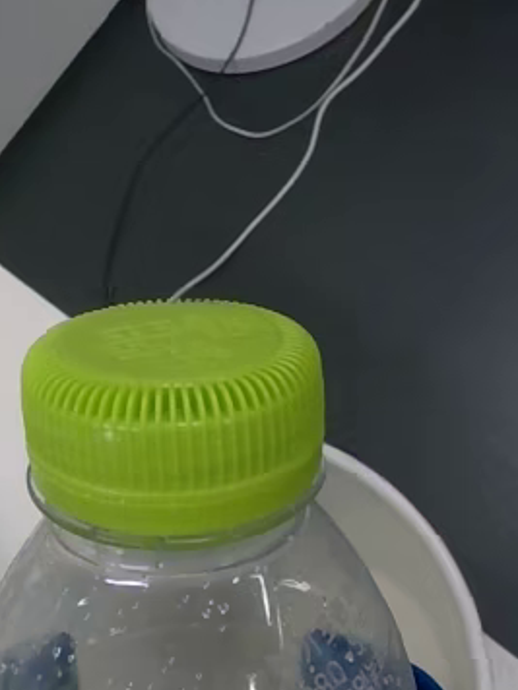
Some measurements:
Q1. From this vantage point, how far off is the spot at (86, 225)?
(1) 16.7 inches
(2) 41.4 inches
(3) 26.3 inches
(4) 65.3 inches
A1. (4) 65.3 inches

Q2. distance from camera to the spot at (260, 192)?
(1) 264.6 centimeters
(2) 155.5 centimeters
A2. (2) 155.5 centimeters

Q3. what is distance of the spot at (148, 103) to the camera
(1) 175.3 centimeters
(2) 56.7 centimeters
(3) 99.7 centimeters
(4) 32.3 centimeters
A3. (1) 175.3 centimeters

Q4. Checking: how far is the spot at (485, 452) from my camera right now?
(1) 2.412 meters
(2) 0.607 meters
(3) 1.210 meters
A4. (3) 1.210 meters

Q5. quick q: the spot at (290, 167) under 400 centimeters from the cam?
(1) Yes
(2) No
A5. (1) Yes

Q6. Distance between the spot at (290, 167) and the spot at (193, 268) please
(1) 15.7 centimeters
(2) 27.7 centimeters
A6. (2) 27.7 centimeters

